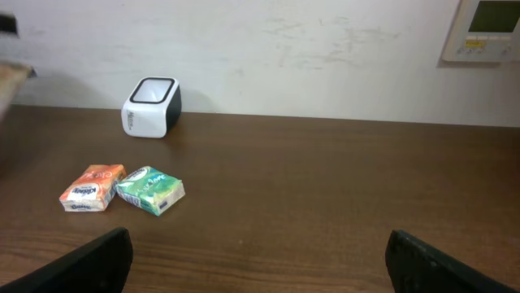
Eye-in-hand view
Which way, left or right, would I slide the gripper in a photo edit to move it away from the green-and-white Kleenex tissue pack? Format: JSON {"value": "right"}
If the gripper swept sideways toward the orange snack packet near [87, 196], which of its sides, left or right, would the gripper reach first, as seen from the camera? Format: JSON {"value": "right"}
